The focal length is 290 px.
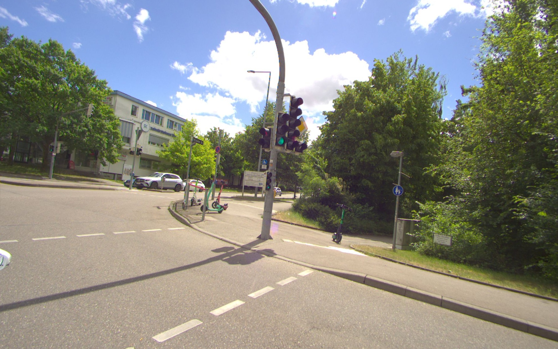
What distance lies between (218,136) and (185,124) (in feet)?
45.2

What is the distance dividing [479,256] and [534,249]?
1436 millimetres

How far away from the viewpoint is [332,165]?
22.3m

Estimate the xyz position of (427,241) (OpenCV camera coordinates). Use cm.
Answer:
(574, 223, 1119)

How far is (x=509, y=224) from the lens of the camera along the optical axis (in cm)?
921

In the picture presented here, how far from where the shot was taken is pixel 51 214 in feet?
24.6

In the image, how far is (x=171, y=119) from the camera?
4418cm

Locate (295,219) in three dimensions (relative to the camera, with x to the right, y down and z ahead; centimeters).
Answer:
(83, 196, 1559)

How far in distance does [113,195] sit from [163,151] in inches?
1199

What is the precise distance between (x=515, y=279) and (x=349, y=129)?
1610 cm

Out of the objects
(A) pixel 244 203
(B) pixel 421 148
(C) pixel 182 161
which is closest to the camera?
(A) pixel 244 203

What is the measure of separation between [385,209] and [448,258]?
61.2ft

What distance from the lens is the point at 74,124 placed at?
25.3 meters

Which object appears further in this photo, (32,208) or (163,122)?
(163,122)

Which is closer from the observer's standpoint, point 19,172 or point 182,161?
point 19,172

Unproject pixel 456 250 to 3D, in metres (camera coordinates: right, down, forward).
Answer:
(5.99, 2.22, 9.74)

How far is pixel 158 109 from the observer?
4142cm

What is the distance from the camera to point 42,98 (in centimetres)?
2522

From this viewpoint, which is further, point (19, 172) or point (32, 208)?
point (19, 172)

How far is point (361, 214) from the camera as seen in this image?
64.3 feet

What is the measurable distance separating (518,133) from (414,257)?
19.4ft

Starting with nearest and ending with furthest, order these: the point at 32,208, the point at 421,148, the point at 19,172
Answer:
the point at 32,208, the point at 421,148, the point at 19,172

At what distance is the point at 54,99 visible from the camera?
25901 millimetres
